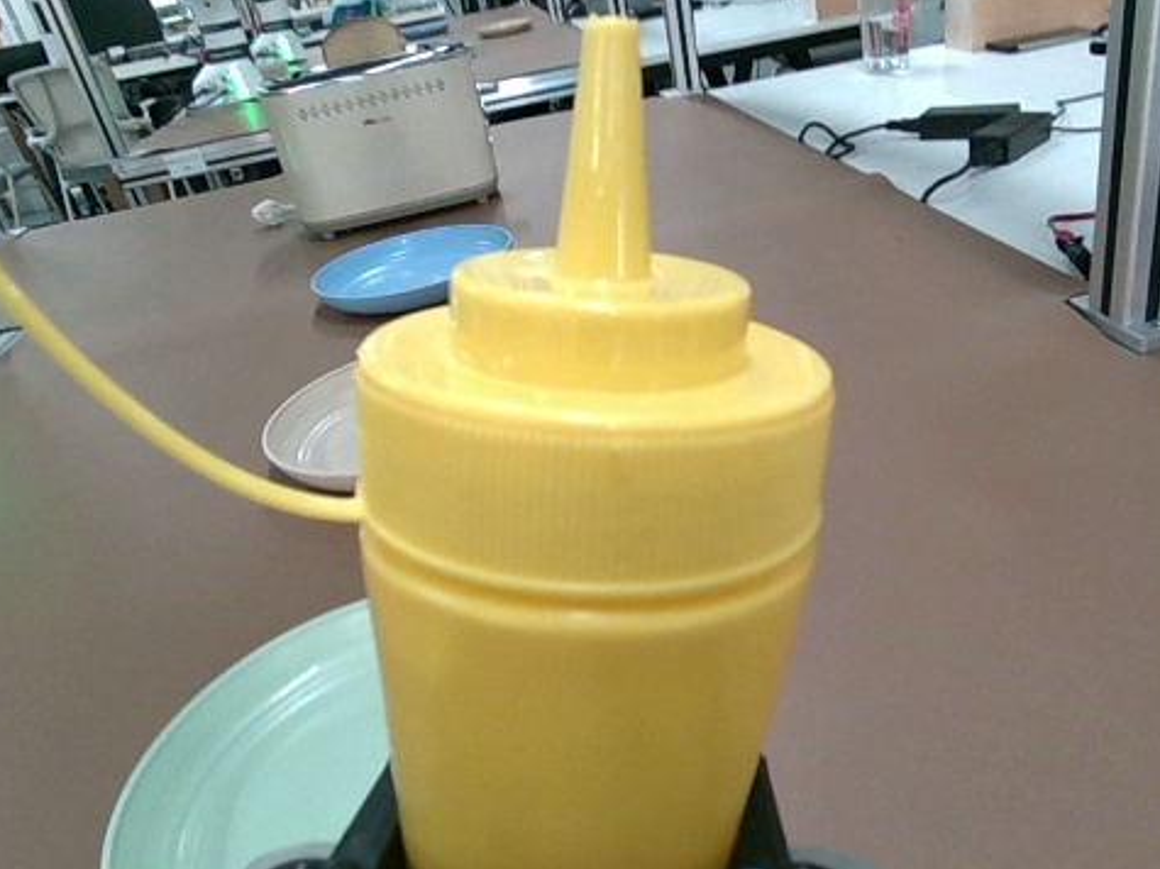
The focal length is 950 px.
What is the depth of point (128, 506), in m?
0.619
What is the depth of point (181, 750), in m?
0.385
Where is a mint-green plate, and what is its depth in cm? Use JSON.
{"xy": [267, 762], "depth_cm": 38.5}
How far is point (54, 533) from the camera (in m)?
0.606
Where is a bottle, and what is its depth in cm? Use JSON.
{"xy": [594, 445], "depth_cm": 8.8}
